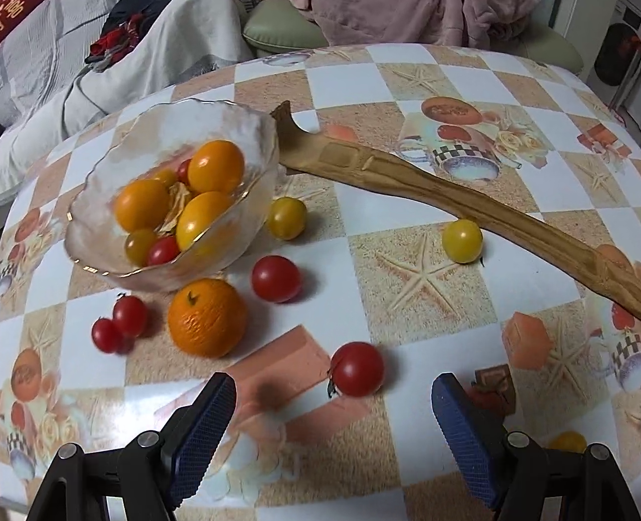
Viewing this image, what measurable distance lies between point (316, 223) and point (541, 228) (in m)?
0.135

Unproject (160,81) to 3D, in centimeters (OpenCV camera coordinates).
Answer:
(-43.3, -49.6, 65.2)

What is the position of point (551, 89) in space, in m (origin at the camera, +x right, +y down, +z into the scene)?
(0.263, -0.211, 0.243)

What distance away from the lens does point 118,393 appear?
0.130 m

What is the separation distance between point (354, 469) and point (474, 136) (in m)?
0.231

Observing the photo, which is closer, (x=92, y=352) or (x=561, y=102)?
(x=92, y=352)

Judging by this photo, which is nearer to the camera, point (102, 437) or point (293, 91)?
point (102, 437)

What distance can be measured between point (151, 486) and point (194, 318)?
0.076 metres

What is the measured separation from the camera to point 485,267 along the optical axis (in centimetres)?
14.9

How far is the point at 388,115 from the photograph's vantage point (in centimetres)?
21.6

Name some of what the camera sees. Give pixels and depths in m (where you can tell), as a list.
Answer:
- glass bowl (170, 198)
- checkered table (430, 83): 0.236 m
- red tomato (358, 368): 0.112 m
- long curved wooden stick (489, 202): 0.160 m

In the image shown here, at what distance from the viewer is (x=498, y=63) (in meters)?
0.260

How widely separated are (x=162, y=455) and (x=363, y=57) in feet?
1.076

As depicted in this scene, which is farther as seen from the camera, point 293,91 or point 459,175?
point 293,91

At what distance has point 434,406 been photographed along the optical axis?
10.5cm

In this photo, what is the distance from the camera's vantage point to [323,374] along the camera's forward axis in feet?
0.426

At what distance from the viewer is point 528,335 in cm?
12.8

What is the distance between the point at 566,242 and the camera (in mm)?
142
